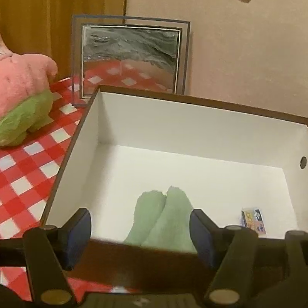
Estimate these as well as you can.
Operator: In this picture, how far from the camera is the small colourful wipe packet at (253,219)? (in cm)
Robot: Estimated at 40.6 cm.
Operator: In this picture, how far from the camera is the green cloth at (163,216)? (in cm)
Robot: Estimated at 35.8 cm.
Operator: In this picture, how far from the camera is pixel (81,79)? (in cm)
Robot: Estimated at 51.7 cm.
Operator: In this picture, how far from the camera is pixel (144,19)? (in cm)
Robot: Estimated at 48.8 cm.
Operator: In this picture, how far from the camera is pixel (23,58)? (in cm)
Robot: Estimated at 42.5 cm.
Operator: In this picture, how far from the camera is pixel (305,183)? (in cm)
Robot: Estimated at 40.6 cm.
